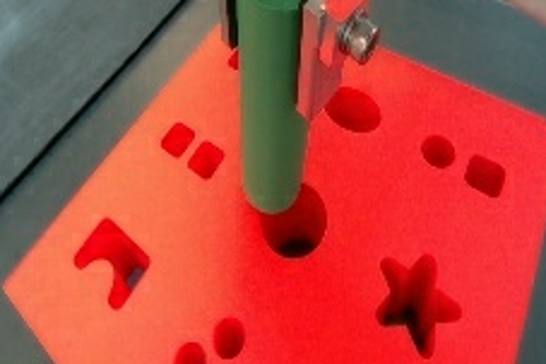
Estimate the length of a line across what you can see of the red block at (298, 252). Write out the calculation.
Real size: about 25.1 cm
Edge pixels: (52, 228), (533, 275)
Size in the image = sqrt((533 - 52)^2 + (275 - 228)^2) = 483 px
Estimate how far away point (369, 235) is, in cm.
19.1
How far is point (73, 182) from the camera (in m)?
0.293
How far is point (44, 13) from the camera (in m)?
0.326
